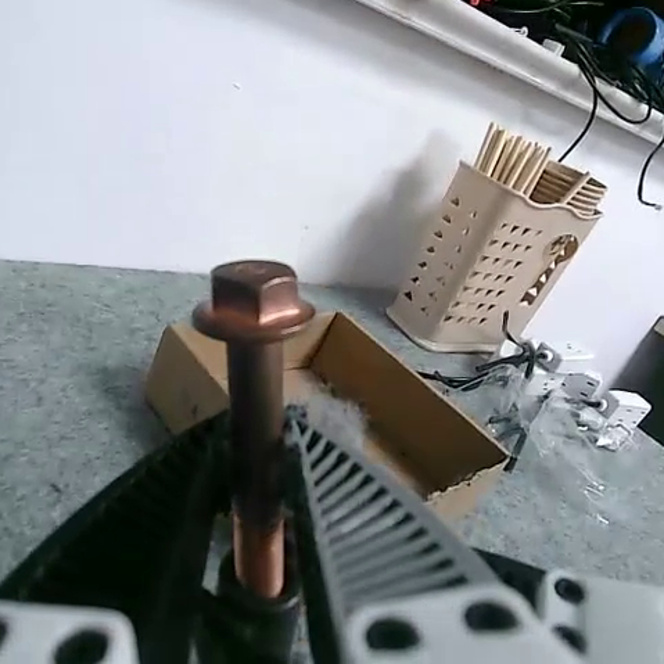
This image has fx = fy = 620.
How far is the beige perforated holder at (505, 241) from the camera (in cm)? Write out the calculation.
Actual size ≈ 15.8 cm
Edge pixels: (444, 351), (526, 198)
Apparent size = √((526 − 444)² + (351 − 198)²) = 174 px
Distance = focal length × actual size / apparent size = 620 × 15.8 / 174 = 56.3 cm
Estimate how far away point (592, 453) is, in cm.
51.8
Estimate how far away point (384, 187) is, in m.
0.60
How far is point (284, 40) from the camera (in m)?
0.46
